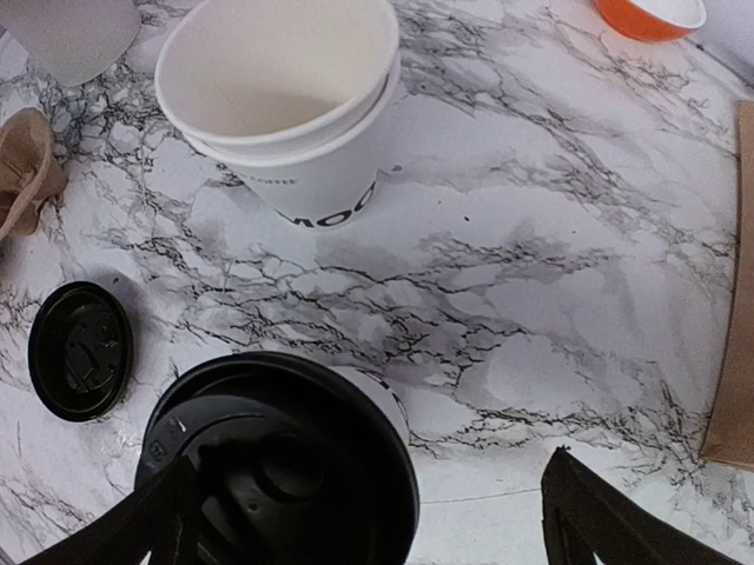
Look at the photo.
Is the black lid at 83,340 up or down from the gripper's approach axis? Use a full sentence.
In the gripper frame, pointing straight at the black lid at 83,340 requires the gripper to move down.
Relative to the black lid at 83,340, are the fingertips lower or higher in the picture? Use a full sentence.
In the picture, the fingertips appear lower than the black lid at 83,340.
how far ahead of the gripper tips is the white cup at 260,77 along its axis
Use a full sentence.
The axial distance from the jaws to the white cup at 260,77 is 12.6 centimetres.
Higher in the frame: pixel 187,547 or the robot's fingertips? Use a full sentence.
The robot's fingertips are higher in the frame.
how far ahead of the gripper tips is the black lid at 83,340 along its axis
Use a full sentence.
The axial distance from the jaws to the black lid at 83,340 is 12.6 centimetres.
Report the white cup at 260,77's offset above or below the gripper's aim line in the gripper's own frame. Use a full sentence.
The up/down offset of the white cup at 260,77 from the tool axis, in the end effector's frame, is 9.8 centimetres up.
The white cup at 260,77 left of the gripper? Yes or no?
Yes.
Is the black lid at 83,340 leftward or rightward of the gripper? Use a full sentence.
With respect to the fingers, the black lid at 83,340 is located on the left.
